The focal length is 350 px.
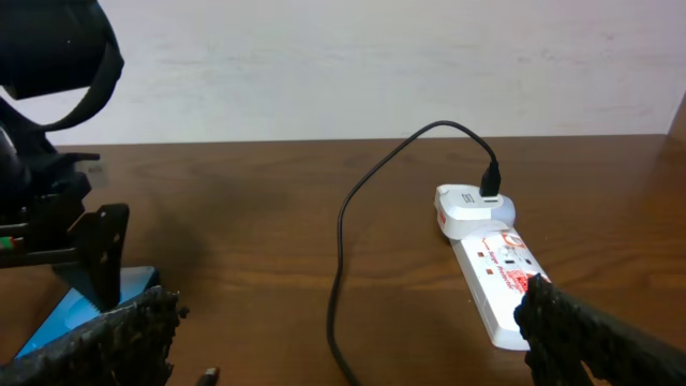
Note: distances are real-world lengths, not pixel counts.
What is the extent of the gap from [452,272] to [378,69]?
1.150 ft

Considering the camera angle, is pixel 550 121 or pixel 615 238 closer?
pixel 615 238

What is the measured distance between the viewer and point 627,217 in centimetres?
39.2

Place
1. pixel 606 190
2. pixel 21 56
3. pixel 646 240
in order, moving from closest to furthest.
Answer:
pixel 21 56 → pixel 646 240 → pixel 606 190

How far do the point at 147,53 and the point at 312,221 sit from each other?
390mm

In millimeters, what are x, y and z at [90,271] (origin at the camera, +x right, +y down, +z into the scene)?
(-151, 49, 208)

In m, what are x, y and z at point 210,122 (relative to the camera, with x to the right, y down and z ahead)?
(-0.223, -0.119, 0.600)

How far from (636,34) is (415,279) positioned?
525mm

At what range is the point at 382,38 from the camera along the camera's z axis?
52.5 cm

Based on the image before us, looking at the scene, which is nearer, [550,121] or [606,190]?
[606,190]

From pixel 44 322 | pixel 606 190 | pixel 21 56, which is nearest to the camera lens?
pixel 21 56

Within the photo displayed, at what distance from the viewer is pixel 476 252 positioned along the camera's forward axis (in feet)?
1.032

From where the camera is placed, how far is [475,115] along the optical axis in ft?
1.918

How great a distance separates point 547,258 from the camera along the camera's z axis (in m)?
0.341

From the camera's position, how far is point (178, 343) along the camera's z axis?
279 millimetres

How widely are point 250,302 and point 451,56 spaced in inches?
18.07

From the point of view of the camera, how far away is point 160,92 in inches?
22.58

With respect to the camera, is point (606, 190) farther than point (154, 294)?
Yes

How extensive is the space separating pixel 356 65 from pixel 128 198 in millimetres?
387

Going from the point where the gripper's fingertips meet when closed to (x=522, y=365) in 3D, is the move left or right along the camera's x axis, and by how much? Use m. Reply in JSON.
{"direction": "right", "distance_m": 0.132}

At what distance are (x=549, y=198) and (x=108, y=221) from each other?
1.516 ft

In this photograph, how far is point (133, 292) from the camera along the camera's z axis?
31.0 centimetres

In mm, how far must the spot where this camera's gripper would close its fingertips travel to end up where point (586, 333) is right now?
57

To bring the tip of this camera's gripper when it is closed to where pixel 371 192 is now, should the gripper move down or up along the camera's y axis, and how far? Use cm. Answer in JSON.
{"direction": "up", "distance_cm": 3.4}

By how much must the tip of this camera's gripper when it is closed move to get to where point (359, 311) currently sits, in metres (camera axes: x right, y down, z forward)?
(0.017, 0.068, 0.203)

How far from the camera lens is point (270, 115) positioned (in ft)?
1.940

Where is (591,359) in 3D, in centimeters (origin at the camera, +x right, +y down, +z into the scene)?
(5.1, 3.4, 7.0)
